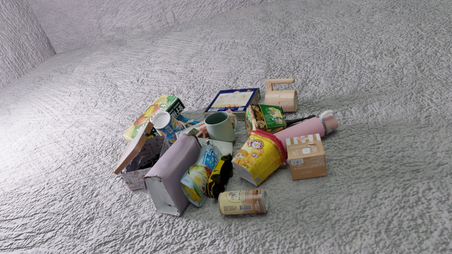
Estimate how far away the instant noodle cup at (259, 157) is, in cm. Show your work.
Endpoints: (275, 136), (246, 180)
Physical span ≈ 14.8 cm
Span in the image = √((275 - 246)² + (180 - 136)²) = 53 px
Focal length ≈ 320 px
Depth = focal length · physical span / span in the image = 320 · 14.8 / 53 = 89.4 cm
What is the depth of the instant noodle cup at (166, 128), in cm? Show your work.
Endpoints: (152, 118), (176, 138)
Physical span ≈ 11.4 cm
Span in the image = √((176 - 152)² + (138 - 118)²) = 31 px
Depth = focal length · physical span / span in the image = 320 · 11.4 / 31 = 117.7 cm
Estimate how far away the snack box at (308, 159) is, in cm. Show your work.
Endpoints: (303, 135), (309, 178)
Physical span ≈ 11.7 cm
Span in the image = √((309 - 303)² + (178 - 135)²) = 43 px
Depth = focal length · physical span / span in the image = 320 · 11.7 / 43 = 87.1 cm
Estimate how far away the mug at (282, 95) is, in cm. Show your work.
Endpoints: (284, 78), (284, 112)
Physical span ≈ 12.2 cm
Span in the image = 112 - 78 = 34 px
Depth = focal length · physical span / span in the image = 320 · 12.2 / 34 = 114.8 cm
